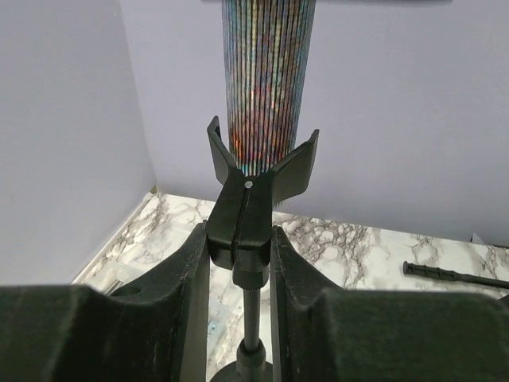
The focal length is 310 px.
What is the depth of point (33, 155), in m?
0.39
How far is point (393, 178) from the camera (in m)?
0.57
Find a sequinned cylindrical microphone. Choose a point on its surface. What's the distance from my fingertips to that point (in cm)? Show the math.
Where the fingertips would meet: pixel (243, 234), depth ≈ 14.9 cm
Sequinned cylindrical microphone: pixel (266, 32), depth ≈ 11.9 cm
Ahead = object depth - fingertip depth = 11.9 - 14.9 = -3.0 cm
Right of the fingertips ≈ 1.0 cm
Down from the fingertips ≈ -8.1 cm
Distance = √(ahead² + right² + down²) = √((-3.0)² + 1.0² + (-8.1)²) = 8.7 cm
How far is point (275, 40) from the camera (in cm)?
12.1
